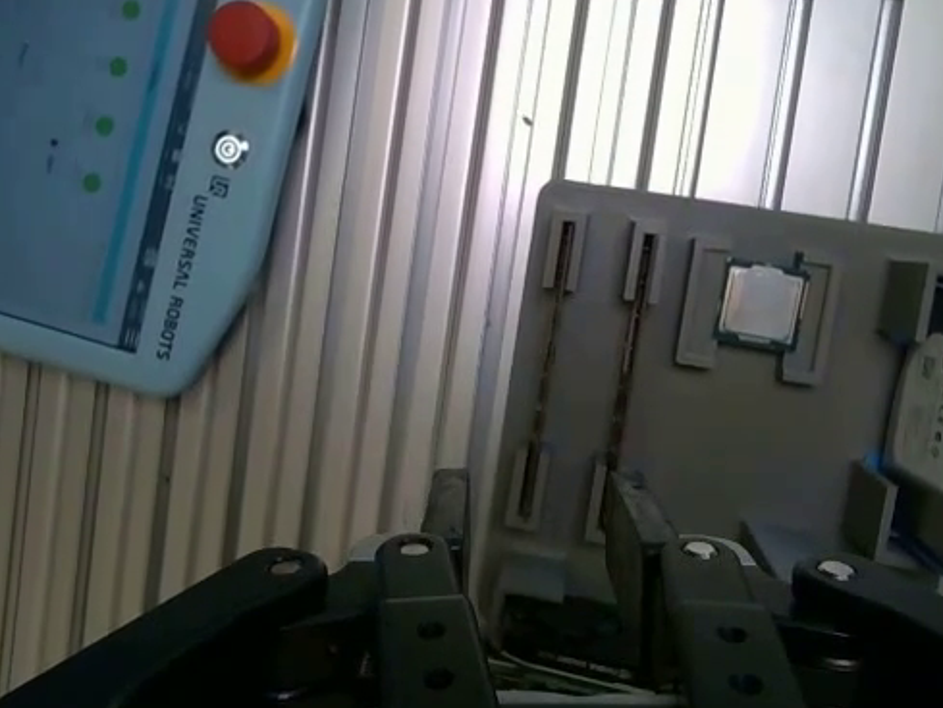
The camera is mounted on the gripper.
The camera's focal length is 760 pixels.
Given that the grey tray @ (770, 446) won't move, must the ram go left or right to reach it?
right
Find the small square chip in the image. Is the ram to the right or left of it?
left
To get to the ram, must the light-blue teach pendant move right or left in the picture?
right
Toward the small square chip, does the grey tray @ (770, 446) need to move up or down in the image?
up
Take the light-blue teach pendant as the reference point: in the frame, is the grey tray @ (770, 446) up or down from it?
down
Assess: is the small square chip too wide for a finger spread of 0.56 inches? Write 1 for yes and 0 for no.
1
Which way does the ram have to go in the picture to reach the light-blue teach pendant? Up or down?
up
